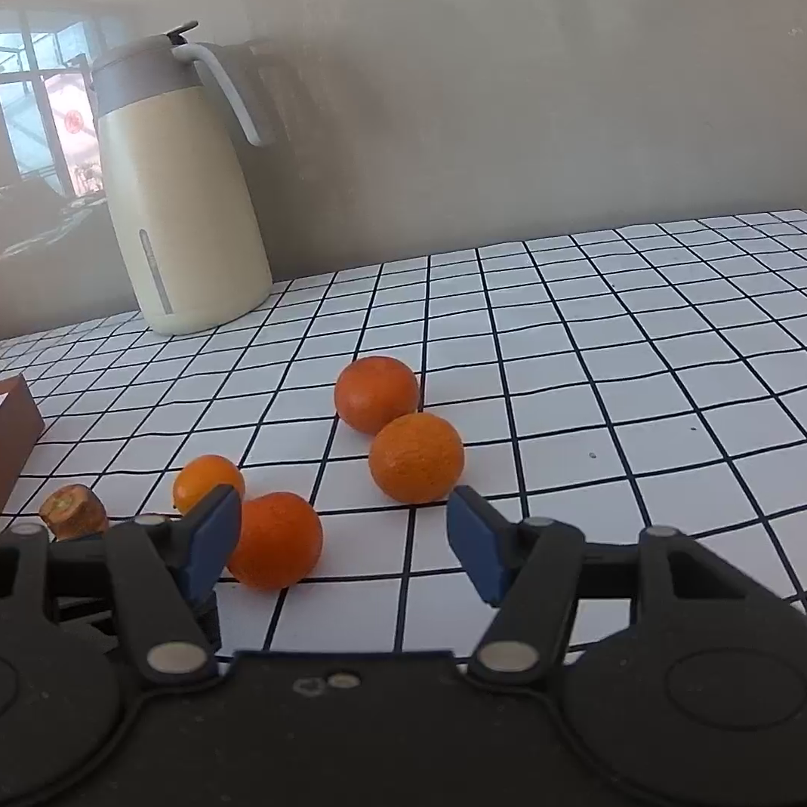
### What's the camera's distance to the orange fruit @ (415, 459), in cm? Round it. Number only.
22

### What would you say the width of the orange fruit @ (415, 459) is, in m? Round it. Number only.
0.04

